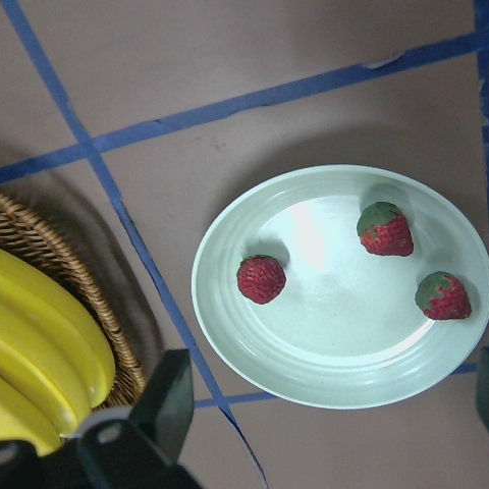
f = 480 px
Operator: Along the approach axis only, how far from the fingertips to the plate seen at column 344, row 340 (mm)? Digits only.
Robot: 184
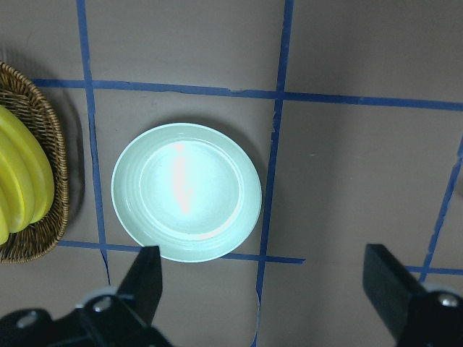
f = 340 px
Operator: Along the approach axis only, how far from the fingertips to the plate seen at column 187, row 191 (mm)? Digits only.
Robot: 292
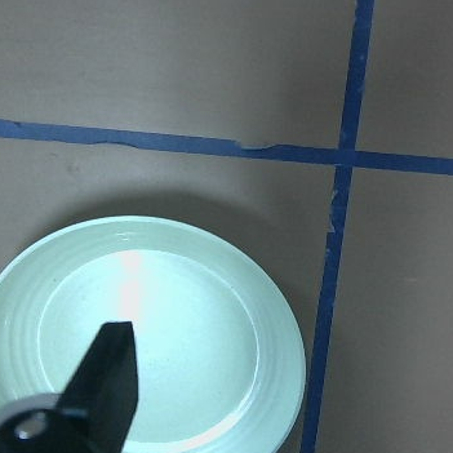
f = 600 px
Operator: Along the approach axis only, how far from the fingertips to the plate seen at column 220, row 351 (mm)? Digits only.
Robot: 199
